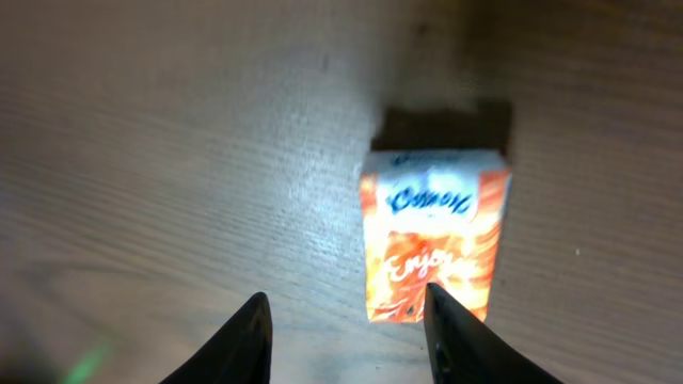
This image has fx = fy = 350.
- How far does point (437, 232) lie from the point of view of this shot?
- About 13.0 cm.
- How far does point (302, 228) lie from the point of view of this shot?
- About 17.7 cm.
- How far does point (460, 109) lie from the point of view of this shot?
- About 13.7 cm.
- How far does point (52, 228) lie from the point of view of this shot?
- About 21.4 cm.
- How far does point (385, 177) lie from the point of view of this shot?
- About 12.7 cm.
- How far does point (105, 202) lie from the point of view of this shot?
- About 19.5 cm.
